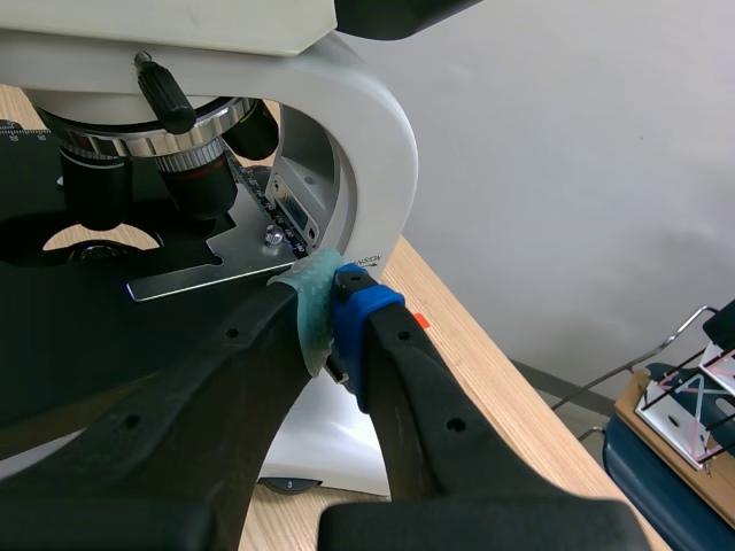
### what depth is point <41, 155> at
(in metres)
0.191 metres

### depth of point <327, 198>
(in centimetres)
22.7 centimetres

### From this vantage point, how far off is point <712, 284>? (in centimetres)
121.0 centimetres

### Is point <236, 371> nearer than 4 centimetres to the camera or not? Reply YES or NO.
NO

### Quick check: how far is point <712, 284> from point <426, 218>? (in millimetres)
814 millimetres

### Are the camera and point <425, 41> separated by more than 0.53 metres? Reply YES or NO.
YES

